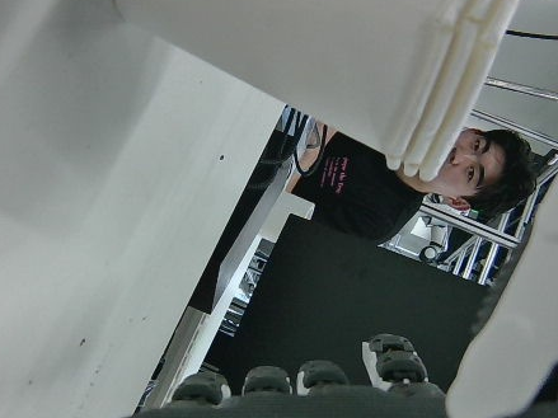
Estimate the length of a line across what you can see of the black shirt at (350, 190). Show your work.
Actual size ≈ 24.1 cm
Edge pixels: (320, 166), (400, 228)
Apparent size = √((400 - 320)² + (228 - 166)²) = 101 px
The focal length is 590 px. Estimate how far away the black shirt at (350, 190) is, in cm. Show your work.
Depth = focal length · actual size / apparent size = 590 · 24.1 / 101 = 140.8 cm
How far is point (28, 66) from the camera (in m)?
0.167
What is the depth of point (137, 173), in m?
0.267
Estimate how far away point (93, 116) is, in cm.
21.0
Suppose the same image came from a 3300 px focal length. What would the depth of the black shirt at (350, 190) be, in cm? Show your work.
Depth = focal length · actual size / apparent size = 3300 · 24.1 / 101 = 787.4 cm
